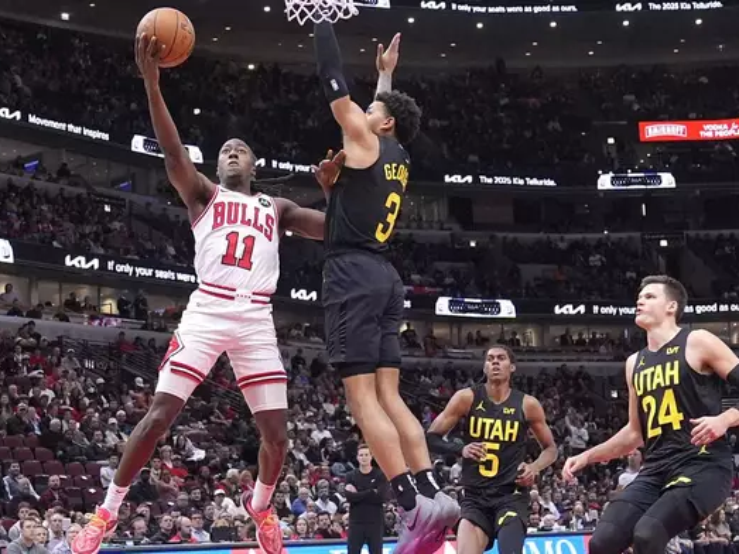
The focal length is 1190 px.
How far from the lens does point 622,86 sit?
5135 cm

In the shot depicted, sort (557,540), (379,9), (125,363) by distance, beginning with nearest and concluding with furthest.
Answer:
(557,540)
(125,363)
(379,9)

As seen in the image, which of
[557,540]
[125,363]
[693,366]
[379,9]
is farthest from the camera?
[379,9]

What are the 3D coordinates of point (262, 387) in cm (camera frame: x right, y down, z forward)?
(-79, 81, 869)

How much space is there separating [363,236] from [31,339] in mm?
22189

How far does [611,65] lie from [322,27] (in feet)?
154

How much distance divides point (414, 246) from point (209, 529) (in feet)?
93.4

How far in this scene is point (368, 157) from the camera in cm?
806

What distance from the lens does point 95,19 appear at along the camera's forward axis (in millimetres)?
45418

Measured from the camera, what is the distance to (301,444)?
27.0 meters

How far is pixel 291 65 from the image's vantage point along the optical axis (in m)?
50.3

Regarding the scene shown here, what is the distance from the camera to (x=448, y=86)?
5025 centimetres

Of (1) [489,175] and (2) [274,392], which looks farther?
(1) [489,175]

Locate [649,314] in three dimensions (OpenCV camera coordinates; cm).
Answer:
(202, 27, 861)

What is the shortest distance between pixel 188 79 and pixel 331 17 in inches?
1451

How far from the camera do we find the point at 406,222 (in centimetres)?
4791

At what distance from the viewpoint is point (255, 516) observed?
8994 mm

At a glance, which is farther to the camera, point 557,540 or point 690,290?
point 690,290

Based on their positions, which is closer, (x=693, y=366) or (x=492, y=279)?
(x=693, y=366)

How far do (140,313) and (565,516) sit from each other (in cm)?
1846

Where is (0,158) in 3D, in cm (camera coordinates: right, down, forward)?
(-1266, -405, 4051)

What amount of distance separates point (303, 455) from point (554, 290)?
22207mm

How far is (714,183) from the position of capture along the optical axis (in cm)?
4834
